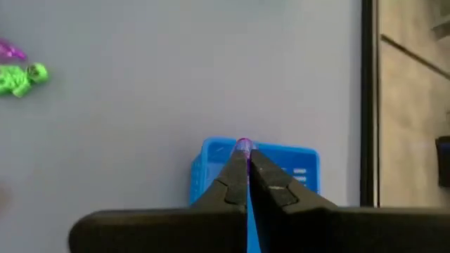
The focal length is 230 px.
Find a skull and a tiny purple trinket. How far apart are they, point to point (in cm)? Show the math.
Skull: at (36, 70), depth ~ 16.5 cm
Tiny purple trinket: at (11, 53), depth ~ 16.8 cm
Gap across the image ~ 2.5 cm
Depth gap = 16.8 - 16.5 = 0.3 cm
Distance = sqrt(gap across the image**2 + depth gap**2) = sqrt(2.5**2 + 0.3**2) = 2.5 cm
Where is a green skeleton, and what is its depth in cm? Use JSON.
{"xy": [17, 79], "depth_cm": 15.9}
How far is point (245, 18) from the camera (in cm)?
27.8
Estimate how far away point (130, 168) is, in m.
0.20
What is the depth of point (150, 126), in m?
0.21
